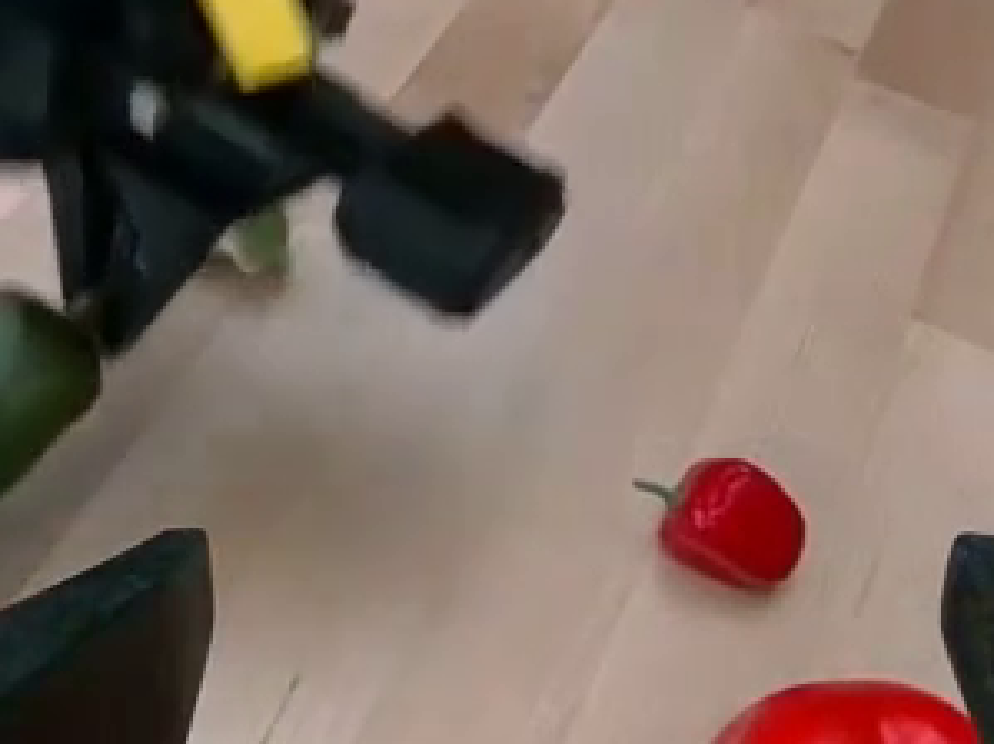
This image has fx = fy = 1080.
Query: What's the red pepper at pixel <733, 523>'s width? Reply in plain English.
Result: Just about 3.5 centimetres.
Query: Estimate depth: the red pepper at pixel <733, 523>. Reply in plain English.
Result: I'd estimate 27.6 centimetres.
